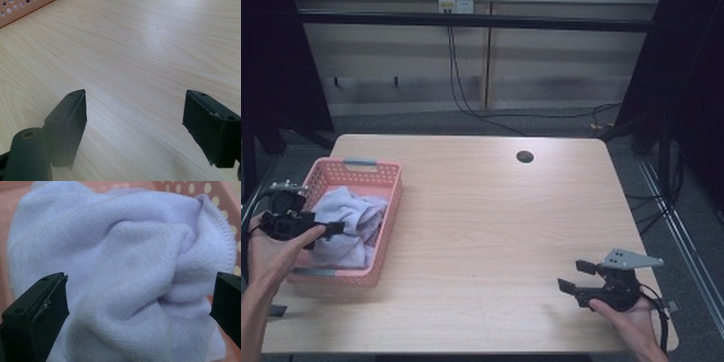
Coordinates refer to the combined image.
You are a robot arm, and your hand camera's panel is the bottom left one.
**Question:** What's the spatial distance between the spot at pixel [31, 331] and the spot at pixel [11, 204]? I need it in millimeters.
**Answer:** 203 millimeters

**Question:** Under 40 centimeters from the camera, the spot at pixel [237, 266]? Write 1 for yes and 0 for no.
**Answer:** 1

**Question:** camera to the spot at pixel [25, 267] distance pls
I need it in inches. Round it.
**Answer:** 6 inches

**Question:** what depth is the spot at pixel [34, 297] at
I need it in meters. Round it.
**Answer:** 0.07 meters

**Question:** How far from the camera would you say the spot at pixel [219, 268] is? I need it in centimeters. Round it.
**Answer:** 12 centimeters

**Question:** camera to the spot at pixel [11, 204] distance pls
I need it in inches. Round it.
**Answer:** 9 inches

